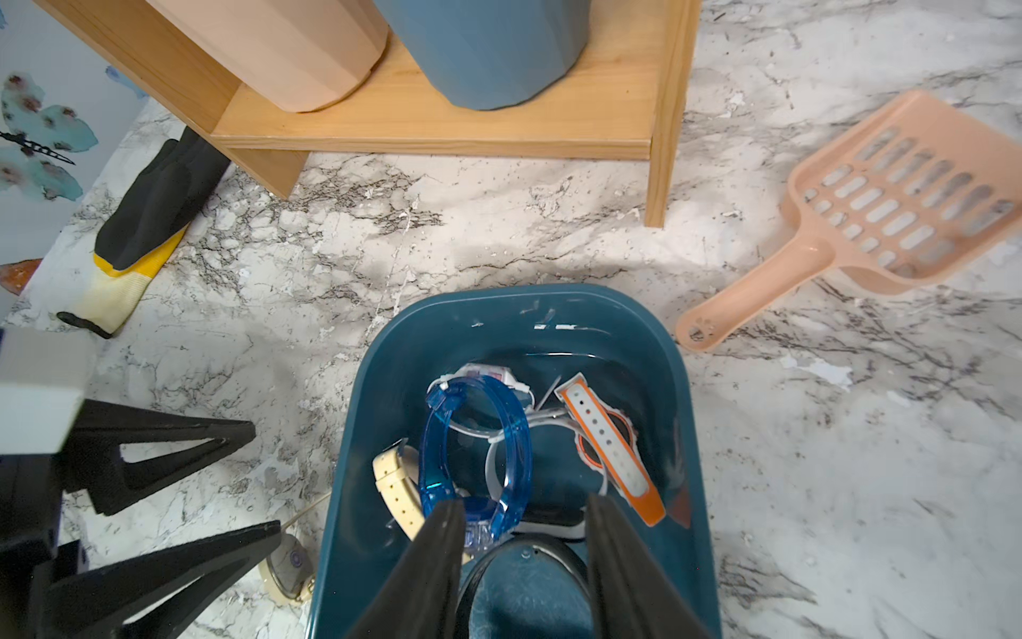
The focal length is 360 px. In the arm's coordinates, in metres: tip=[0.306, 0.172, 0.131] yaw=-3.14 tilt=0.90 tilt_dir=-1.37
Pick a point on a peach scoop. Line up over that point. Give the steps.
Peach scoop: pixel (895, 216)
Spot straight below the gripper: (565, 502)
Gap right in the image: about 0.201 m
Gap up in the image: about 0.144 m
Image right, in the arm's axes = (cos(yaw), sin(yaw)) = (cos(-3.14), sin(-3.14)) = (-1.000, -0.002)
Image up, in the arm's axes = (-sin(yaw), cos(yaw)) = (0.002, -1.000)
Move = gap right * image right + gap up * image up = 0.201 * (-1.000, -0.002) + 0.144 * (0.002, -1.000) = (-0.201, -0.144) m
Target = tip + move = (0.306, 0.172) + (-0.201, -0.144) = (0.105, 0.028) m
Length of the move = sqrt((-0.201)^2 + (-0.144)^2) = 0.247 m
Lined up already (within 0.02 m)? 0.247 >= 0.02, so no
